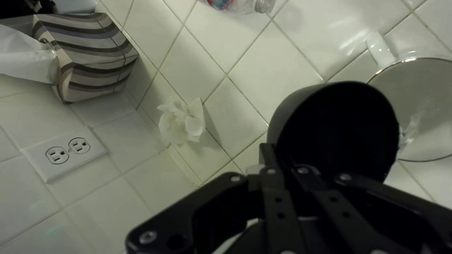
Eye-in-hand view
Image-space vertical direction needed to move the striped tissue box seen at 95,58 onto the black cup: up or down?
down
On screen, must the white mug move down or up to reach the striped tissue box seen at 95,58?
up
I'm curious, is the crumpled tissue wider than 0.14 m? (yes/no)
No
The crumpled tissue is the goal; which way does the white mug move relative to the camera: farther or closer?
farther
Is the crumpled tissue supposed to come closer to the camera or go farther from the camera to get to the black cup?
closer
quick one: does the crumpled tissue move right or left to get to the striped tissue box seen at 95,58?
left
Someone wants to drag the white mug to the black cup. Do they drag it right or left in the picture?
left
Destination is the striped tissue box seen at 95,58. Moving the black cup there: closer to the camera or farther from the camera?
farther
